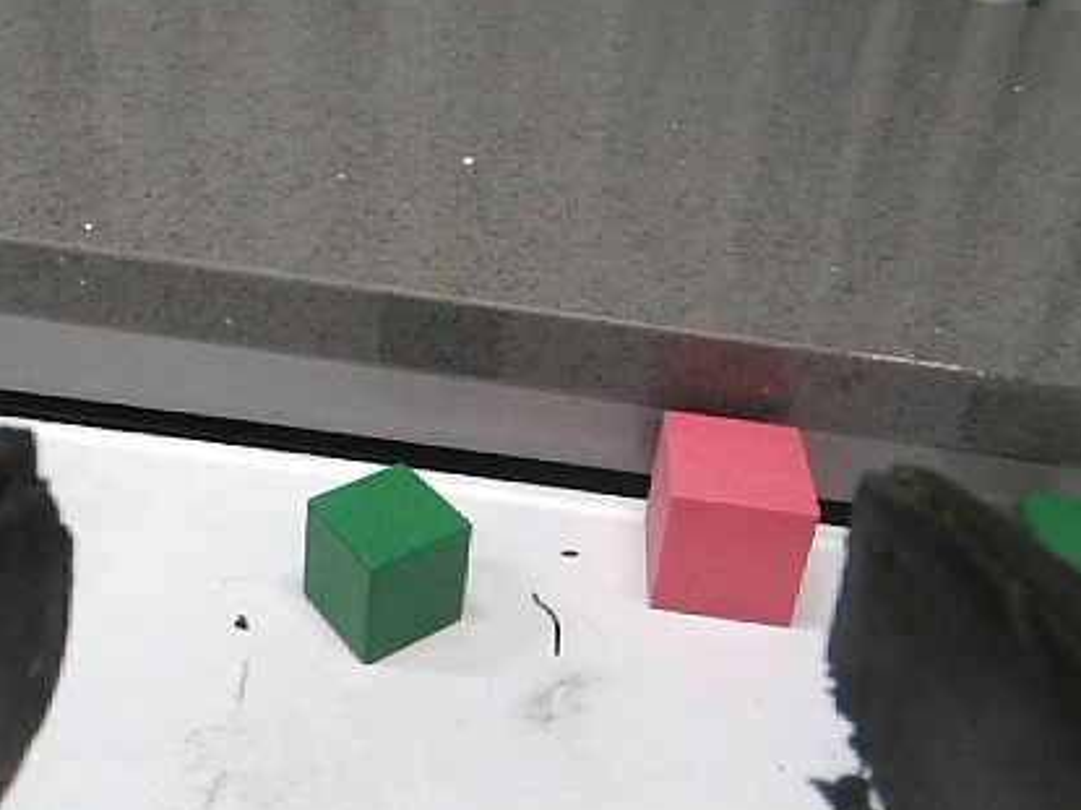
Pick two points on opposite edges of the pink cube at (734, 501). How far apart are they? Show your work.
Actual span ≈ 8.2 cm
Endpoints: (719, 616), (745, 423)
Span in the image = √((745 − 719)² + (616 − 423)²) = 195 px
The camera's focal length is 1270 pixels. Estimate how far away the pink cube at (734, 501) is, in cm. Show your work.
Distance from the camera = focal length × actual span / span in the image = 1270 × 8.2 / 195 = 53.4 cm
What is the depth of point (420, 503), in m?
0.510
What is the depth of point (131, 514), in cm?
56.2
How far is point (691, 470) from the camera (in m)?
0.529
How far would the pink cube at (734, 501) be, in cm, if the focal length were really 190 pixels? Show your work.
Distance from the camera = focal length × actual span / span in the image = 190 × 8.2 / 195 = 8.0 cm
